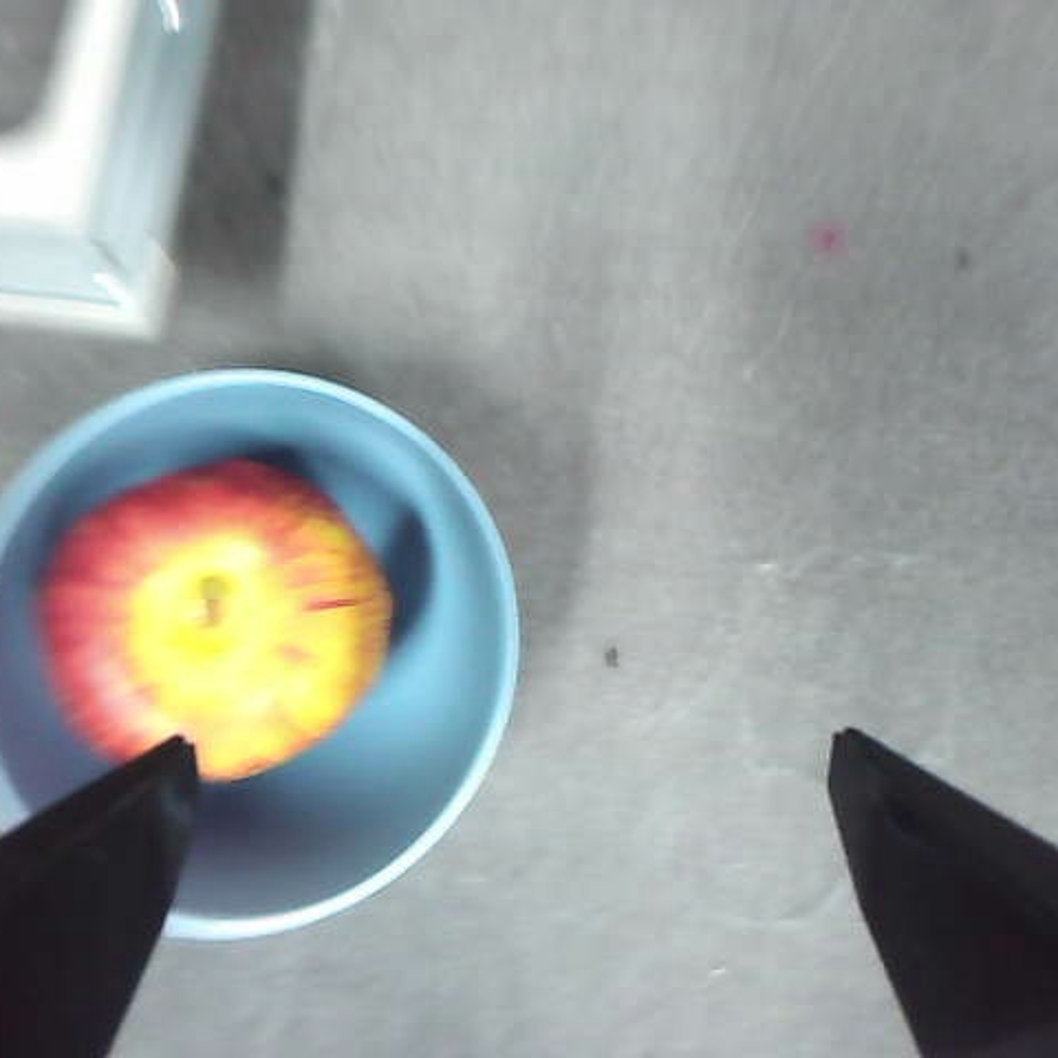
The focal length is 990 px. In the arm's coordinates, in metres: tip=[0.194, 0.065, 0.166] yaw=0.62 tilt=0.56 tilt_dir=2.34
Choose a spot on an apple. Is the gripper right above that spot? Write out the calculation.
Apple: at (221, 616)
Where the gripper would land: (560, 733)
Offset right in the image ~ -0.069 m
Offset up in the image ~ 0.025 m
Image right, in the arm's axes = (cos(yaw), sin(yaw)) = (cos(0.62), sin(0.62)) = (0.814, 0.581)
Image up, in the arm's axes = (-sin(yaw), cos(yaw)) = (-0.581, 0.814)
Move = offset right * image right + offset up * image up = -0.069 * (0.814, 0.581) + 0.025 * (-0.581, 0.814) = (-0.071, -0.020) m
Goal = tip + move = (0.194, 0.065) + (-0.071, -0.020) = (0.123, 0.045) m
Distance to move = sqrt((-0.071)**2 + (-0.020)**2) = 0.074 m
Lined up (within 0.02 m)? 0.074 >= 0.02, so no
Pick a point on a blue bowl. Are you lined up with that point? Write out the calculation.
Blue bowl: at (433, 796)
Where the gripper would land: (560, 733)
Offset right in the image ~ -0.026 m
Offset up in the image ~ -0.012 m
Image right, in the arm's axes = (cos(yaw), sin(yaw)) = (cos(0.62), sin(0.62)) = (0.814, 0.581)
Image up, in the arm's axes = (-sin(yaw), cos(yaw)) = (-0.581, 0.814)
Move = offset right * image right + offset up * image up = -0.026 * (0.814, 0.581) + (-0.012) * (-0.581, 0.814) = (-0.014, -0.025) m
Goal = tip + move = (0.194, 0.065) + (-0.014, -0.025) = (0.180, 0.040) m
Distance to move = sqrt((-0.014)**2 + (-0.025)**2) = 0.029 m
Lined up (within 0.02 m)? 0.029 >= 0.02, so no
